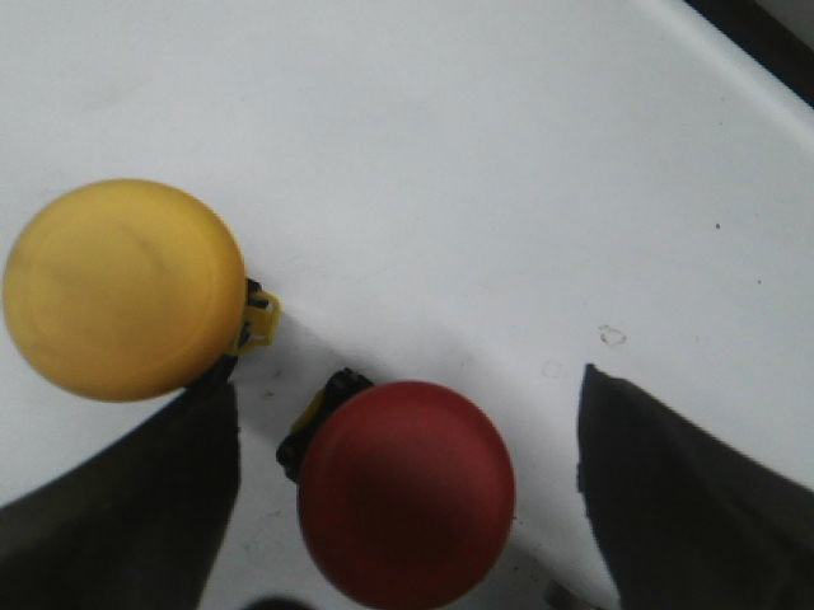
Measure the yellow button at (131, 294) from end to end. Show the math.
Real span ≈ 3.9 cm
Edges: (74, 189), (182, 386)
Span in pixels = √((182 − 74)² + (386 − 189)²) = 225 px
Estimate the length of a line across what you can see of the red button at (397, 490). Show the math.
Real span ≈ 3.9 cm
Edges: (330, 581), (466, 398)
Span in pixels = √((466 − 330)² + (581 − 398)²) = 228 px
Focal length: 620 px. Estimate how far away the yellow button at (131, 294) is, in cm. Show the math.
Depth = focal length × real span ÷ span in pixels = 620 × 3.9 ÷ 225 = 10.7 cm
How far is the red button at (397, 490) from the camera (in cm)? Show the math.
Depth = focal length × real span ÷ span in pixels = 620 × 3.9 ÷ 228 = 10.6 cm
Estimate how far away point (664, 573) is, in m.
0.090
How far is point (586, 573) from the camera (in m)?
0.187
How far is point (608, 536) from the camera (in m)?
0.109
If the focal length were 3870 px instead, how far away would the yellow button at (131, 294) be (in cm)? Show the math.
Depth = focal length × real span ÷ span in pixels = 3870 × 3.9 ÷ 225 = 67.1 cm
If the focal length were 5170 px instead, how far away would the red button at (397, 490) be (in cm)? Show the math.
Depth = focal length × real span ÷ span in pixels = 5170 × 3.9 ÷ 228 = 88.4 cm
